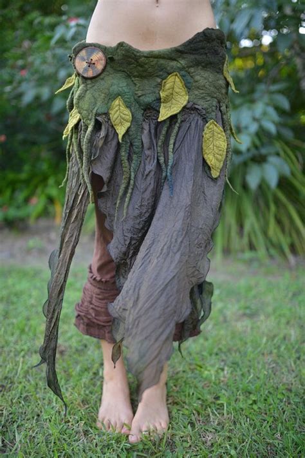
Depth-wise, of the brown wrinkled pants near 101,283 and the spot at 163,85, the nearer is the spot at 163,85.
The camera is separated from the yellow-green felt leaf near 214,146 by 154 centimeters.
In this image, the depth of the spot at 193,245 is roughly 146 centimeters.
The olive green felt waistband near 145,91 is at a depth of 154 centimeters.
